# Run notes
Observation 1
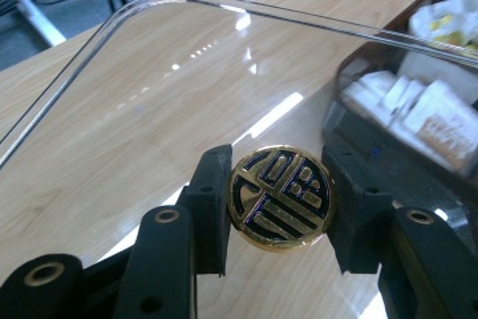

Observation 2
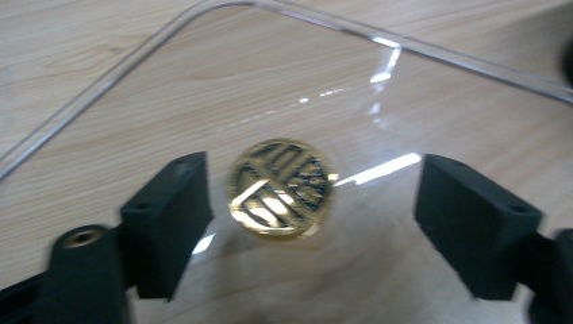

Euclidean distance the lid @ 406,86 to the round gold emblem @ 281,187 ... 10 cm
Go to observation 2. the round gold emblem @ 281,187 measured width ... 3 cm
